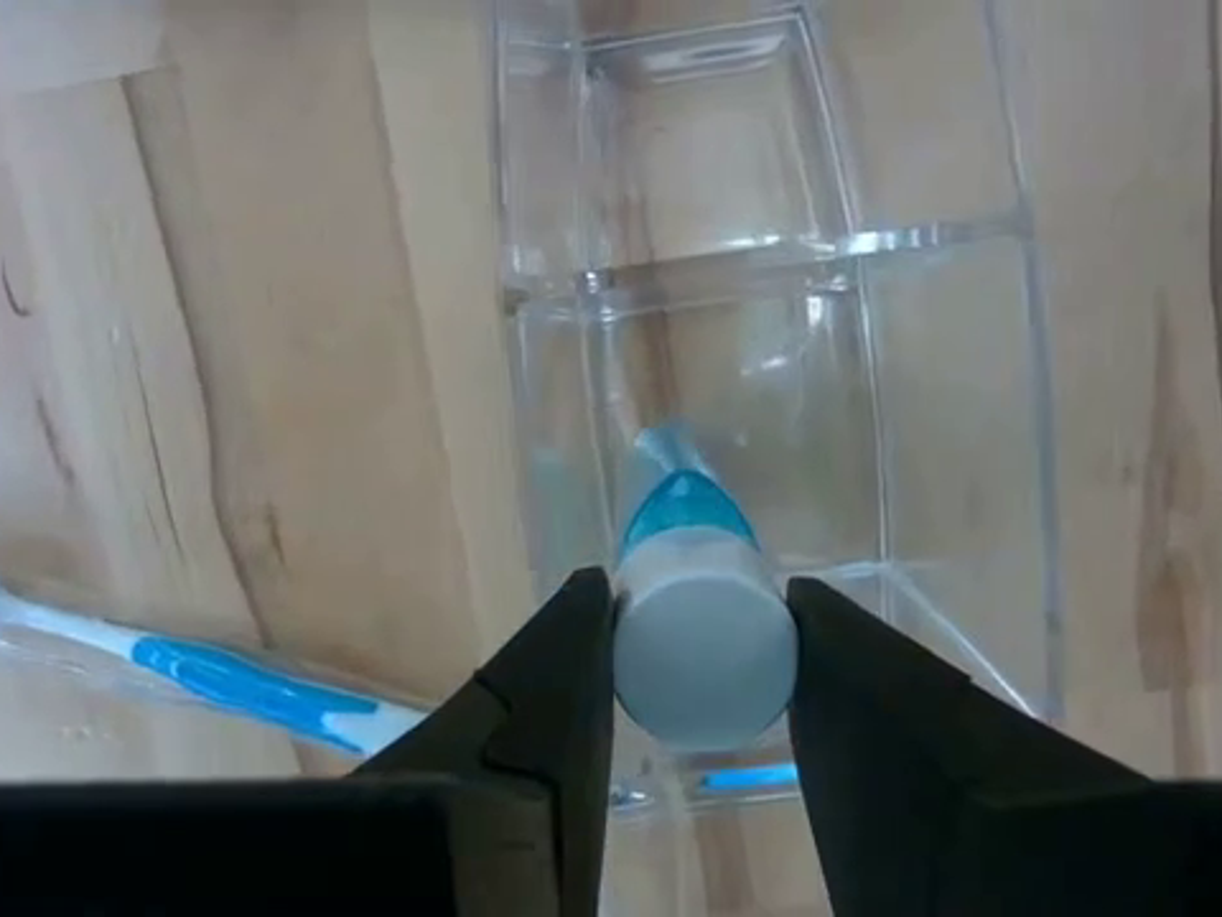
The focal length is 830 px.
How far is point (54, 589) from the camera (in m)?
0.20
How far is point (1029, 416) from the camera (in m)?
0.18
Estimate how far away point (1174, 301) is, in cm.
17.4
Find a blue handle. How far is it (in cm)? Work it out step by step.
Location: (215, 673)
Endpoints: (133, 648), (326, 713)
Size in pixels = √((326 − 133)² + (713 − 648)²) = 204 px
Real size ≈ 4.9 cm
Depth = focal length × real size / size in pixels = 830 × 4.9 / 204 = 19.9 cm
